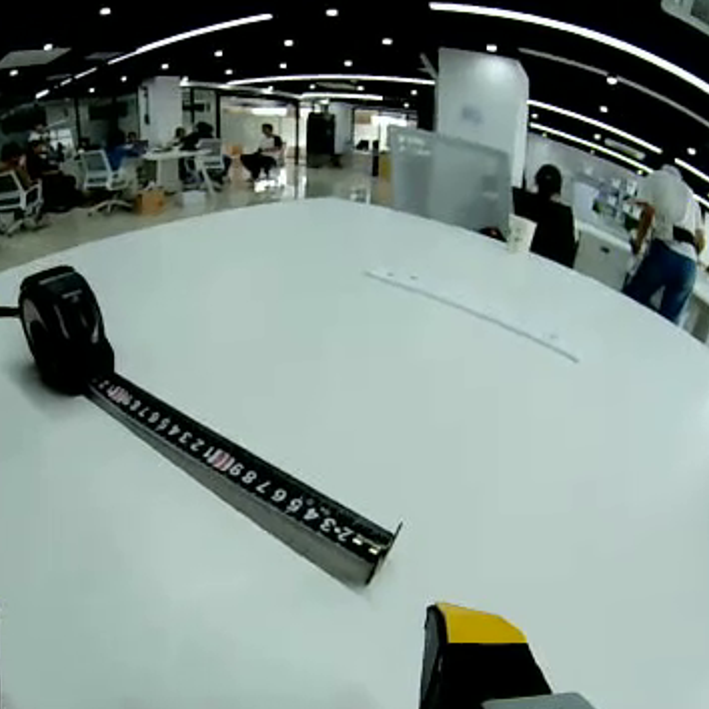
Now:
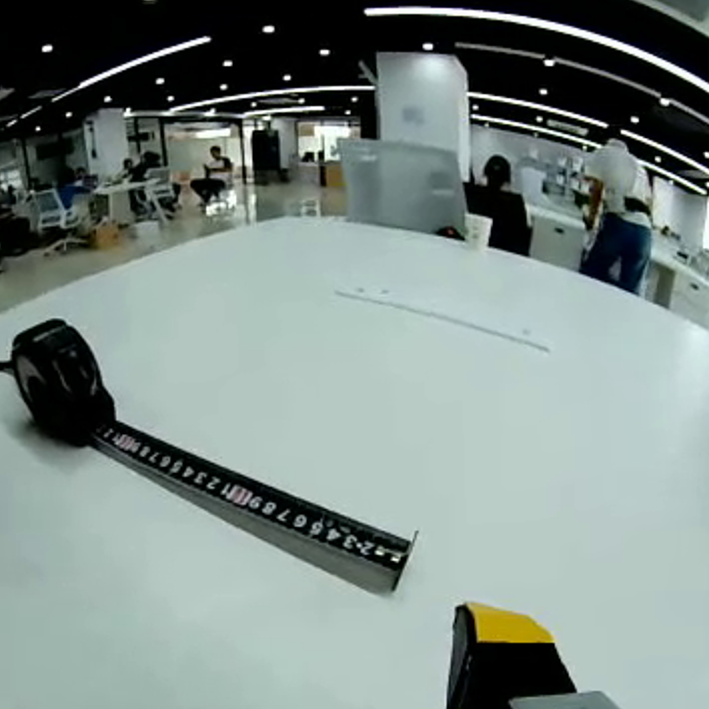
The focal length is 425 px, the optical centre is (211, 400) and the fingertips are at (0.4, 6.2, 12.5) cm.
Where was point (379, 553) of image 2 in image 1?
[357, 541]
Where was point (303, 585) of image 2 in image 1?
[276, 564]
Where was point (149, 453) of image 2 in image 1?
[139, 408]
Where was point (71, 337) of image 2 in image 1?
[76, 283]
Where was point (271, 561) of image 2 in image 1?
[245, 534]
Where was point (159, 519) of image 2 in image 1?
[137, 475]
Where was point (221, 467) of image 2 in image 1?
[207, 429]
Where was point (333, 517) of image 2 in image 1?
[314, 496]
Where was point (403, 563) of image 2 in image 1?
[381, 557]
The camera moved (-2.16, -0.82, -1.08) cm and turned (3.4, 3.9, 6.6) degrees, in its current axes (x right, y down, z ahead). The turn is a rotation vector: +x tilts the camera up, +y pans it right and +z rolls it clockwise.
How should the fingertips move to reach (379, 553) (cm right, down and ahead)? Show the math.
Same point in image 1: (357, 541)
Lens distortion: too large to triangulate
Depth: about 19.1 cm
Right of the camera: about 8.4 cm
Down from the camera: about 7.6 cm
From the fingertips = (right, down, depth) - fingertips = (8.4, 7.6, 19.1) - (0.4, 6.2, 12.5) = (8.0, 1.4, 6.6) cm
Between the fingers? no
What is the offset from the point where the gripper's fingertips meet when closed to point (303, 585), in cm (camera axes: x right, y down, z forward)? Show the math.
Same point in image 1: (276, 564)
Lens distortion: too large to triangulate
Depth: about 19.8 cm
Right of the camera: about 4.7 cm
Down from the camera: about 9.4 cm
From the fingertips = (right, down, depth) - fingertips = (4.7, 9.4, 19.8) - (0.4, 6.2, 12.5) = (4.3, 3.2, 7.3) cm
Between the fingers? no
